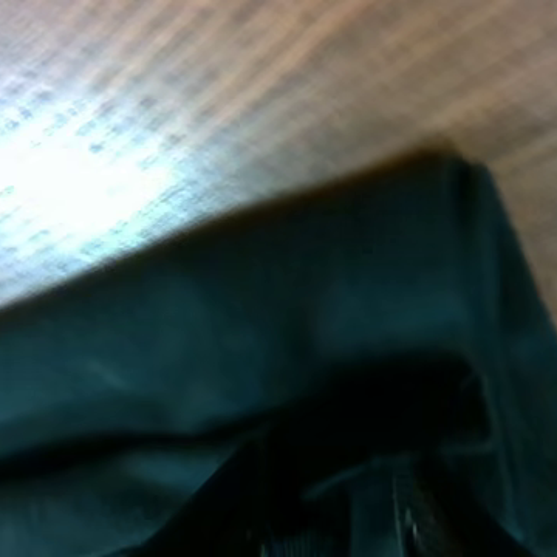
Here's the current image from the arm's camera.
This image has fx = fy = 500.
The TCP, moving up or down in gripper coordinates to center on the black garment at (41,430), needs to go 25 mm down.
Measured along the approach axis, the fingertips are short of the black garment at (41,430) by 36 mm.
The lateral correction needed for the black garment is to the left.
